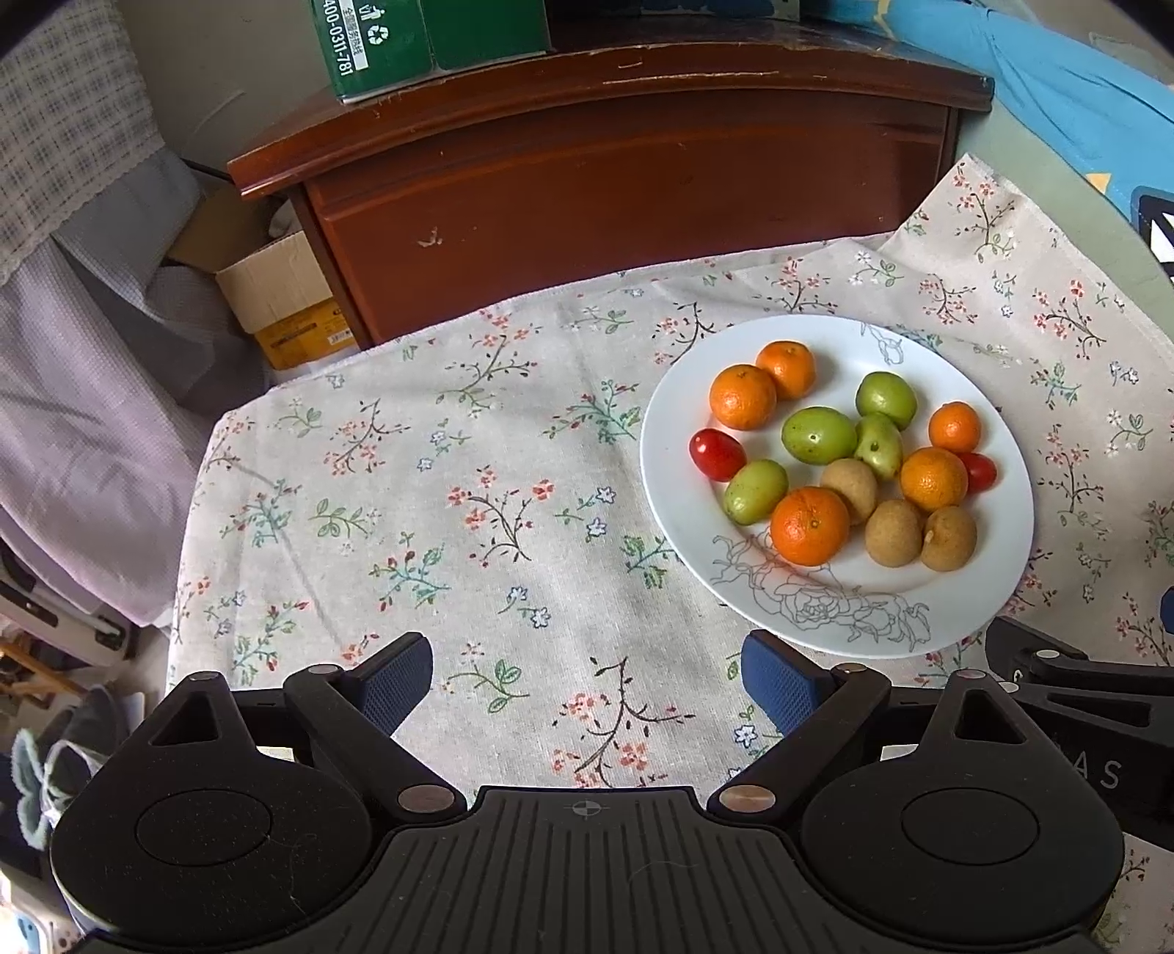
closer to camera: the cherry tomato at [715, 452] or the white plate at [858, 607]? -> The white plate.
